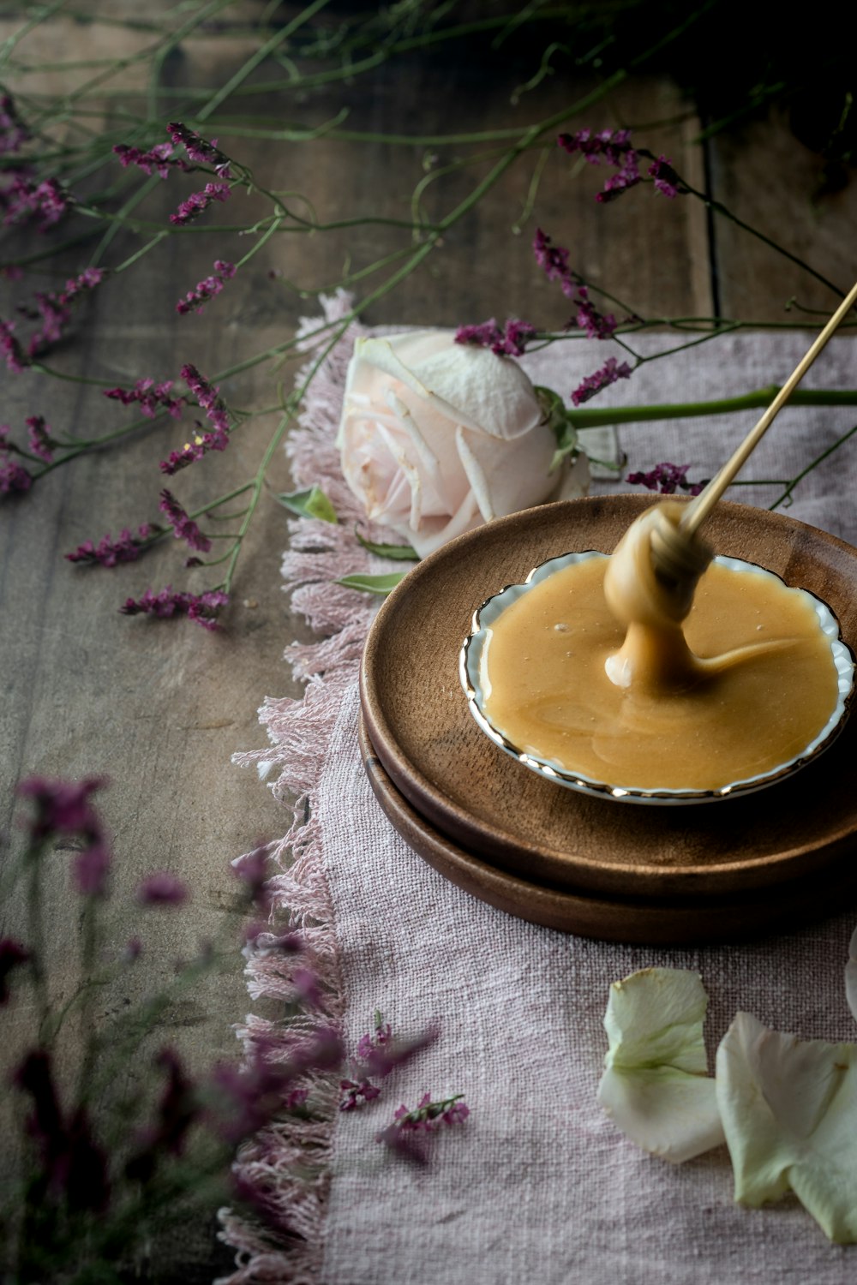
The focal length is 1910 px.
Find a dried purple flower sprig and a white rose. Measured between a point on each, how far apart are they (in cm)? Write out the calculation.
Dried purple flower sprig: pixel (620, 162), depth ≈ 56.0 cm
White rose: pixel (445, 439), depth ≈ 55.9 cm
Difference across the image ≈ 9.6 cm
Depth difference = 56.0 - 55.9 = 0.1 cm
Distance = √(difference across the image² + depth difference²) = √(9.6² + 0.1²) = 9.6 cm
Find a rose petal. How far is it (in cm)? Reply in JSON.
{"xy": [659, 1066], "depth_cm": 44.1}
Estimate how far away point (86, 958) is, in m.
0.475
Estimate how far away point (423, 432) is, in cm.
56.0
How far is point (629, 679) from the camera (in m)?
0.480
